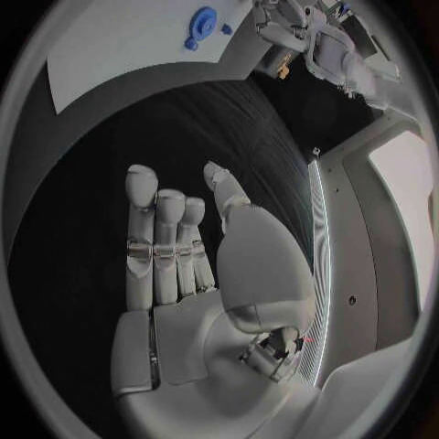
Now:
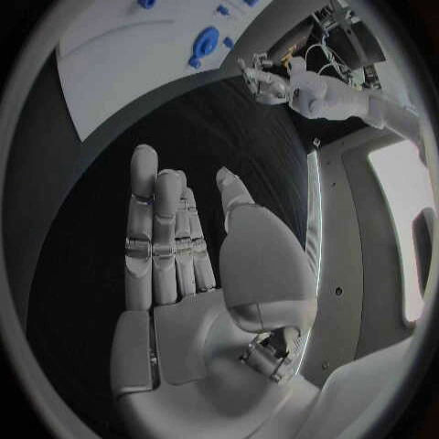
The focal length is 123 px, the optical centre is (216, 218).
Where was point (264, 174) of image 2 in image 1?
[268, 184]
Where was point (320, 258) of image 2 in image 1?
[330, 268]
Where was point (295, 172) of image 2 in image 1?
[298, 182]
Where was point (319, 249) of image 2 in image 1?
[328, 259]
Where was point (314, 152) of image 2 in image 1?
[314, 161]
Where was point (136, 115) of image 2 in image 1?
[124, 99]
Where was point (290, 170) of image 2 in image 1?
[293, 180]
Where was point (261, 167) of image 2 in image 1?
[264, 178]
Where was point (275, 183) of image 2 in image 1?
[279, 194]
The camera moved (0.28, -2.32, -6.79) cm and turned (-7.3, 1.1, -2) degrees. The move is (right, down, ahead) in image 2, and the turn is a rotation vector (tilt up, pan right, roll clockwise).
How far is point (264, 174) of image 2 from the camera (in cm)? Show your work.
In image 1: (268, 184)
Lens distortion: too large to triangulate
Depth ≈ 104.5 cm
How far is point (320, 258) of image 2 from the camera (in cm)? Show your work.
In image 1: (330, 268)
Lens distortion: too large to triangulate
Depth ≈ 117.4 cm
